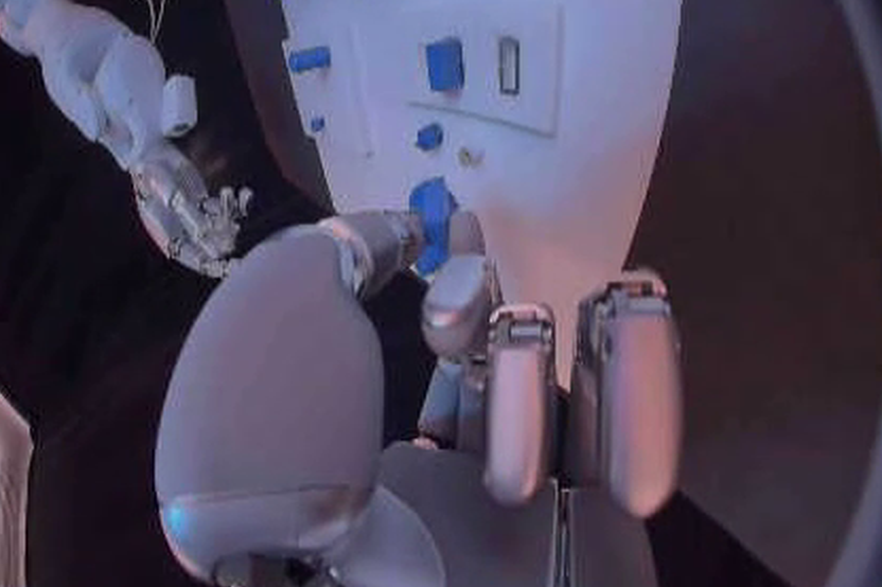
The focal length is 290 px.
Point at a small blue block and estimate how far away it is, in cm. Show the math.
Position in the image: (444, 58)
Opposite edges: (445, 39), (445, 90)
Size in the image = 90 − 39 = 51 px
Physical size ≈ 2.5 cm
Distance = focal length × physical size / size in the image = 290 × 2.5 / 51 = 14.2 cm
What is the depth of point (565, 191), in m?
0.149
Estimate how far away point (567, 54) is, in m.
0.109
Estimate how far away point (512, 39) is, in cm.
12.5
